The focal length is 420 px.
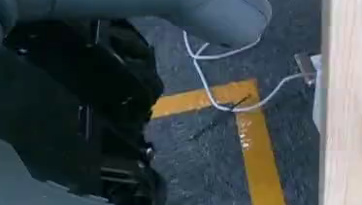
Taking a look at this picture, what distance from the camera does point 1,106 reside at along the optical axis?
295mm

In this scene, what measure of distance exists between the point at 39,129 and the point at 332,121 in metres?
0.201

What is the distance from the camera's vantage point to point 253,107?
1024 mm

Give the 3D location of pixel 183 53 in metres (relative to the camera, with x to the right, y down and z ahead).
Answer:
(0.015, -0.134, 1.201)

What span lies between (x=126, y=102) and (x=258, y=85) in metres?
0.636

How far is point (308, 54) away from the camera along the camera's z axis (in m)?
1.121

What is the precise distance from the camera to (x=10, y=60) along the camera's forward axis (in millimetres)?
319

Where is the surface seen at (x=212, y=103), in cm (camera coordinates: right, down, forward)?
(8.1, 0.3, 105.4)

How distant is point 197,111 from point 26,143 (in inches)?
29.97

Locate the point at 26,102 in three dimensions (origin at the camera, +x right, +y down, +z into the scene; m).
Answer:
(-0.101, 0.001, 0.314)

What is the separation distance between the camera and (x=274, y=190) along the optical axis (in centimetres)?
85.7

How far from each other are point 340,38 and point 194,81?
2.922ft

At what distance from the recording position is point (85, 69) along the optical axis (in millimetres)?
448

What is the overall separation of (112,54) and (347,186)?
0.263 m

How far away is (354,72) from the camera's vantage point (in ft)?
0.815

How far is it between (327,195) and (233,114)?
2.202 feet

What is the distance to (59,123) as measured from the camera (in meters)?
0.331

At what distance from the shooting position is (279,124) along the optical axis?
0.970 meters
